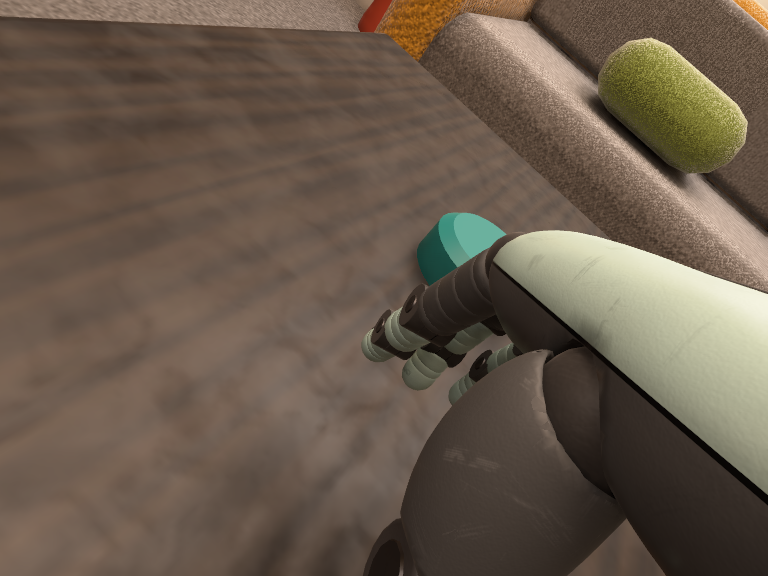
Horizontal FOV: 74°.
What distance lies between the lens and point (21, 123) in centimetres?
26.3

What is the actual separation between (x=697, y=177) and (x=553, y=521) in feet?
7.07

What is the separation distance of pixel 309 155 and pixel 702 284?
0.36 metres

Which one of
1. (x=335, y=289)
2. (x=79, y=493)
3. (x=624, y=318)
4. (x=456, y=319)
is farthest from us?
(x=335, y=289)

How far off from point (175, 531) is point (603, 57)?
211.6 cm

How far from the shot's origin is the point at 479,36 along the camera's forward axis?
140.4 cm

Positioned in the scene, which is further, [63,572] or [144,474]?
[144,474]

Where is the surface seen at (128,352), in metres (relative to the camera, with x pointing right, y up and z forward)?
(-0.108, -0.027, 0.217)

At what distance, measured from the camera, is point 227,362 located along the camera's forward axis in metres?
0.24

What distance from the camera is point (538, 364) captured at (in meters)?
0.08

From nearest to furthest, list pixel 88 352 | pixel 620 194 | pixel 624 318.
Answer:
pixel 624 318, pixel 88 352, pixel 620 194

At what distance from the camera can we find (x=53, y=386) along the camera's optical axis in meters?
0.19

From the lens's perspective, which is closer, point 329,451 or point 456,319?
point 456,319

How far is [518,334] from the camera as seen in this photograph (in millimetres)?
100

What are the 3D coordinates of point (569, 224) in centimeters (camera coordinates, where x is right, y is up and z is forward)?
(22.9, 7.9, 63.3)

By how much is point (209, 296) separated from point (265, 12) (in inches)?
74.64

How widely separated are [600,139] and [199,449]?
1.42m

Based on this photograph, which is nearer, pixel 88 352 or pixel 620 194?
pixel 88 352

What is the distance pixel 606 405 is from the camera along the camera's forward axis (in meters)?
0.07

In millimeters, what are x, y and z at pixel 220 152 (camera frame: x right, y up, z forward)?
(-108, 90, 339)

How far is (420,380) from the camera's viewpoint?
8.00 inches

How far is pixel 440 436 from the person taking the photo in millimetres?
84

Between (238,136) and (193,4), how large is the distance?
150.7cm
